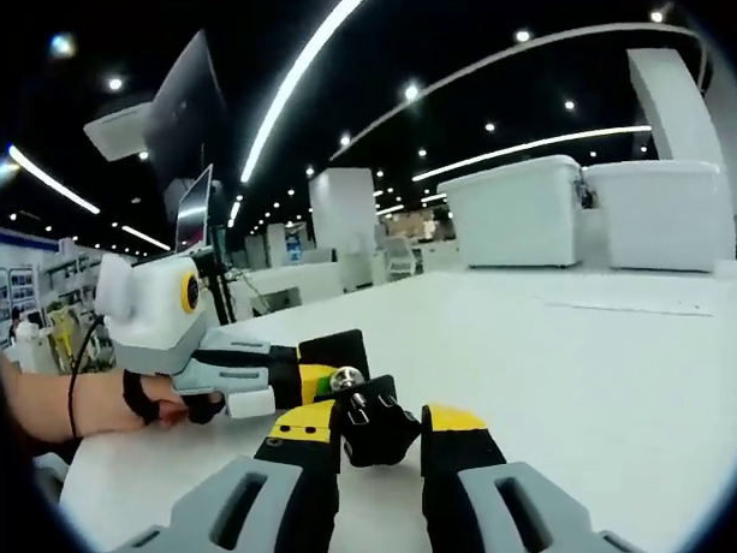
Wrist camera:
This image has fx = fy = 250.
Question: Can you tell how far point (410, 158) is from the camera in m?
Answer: Roughly 4.78 m.

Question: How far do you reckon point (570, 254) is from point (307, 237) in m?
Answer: Roughly 4.94 m.

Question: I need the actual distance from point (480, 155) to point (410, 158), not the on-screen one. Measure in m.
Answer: Roughly 1.43 m.

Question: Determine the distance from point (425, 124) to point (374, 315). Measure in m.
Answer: Roughly 4.28 m.

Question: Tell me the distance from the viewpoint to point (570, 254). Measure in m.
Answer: Roughly 0.48 m.

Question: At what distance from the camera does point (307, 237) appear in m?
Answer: Roughly 5.04 m.

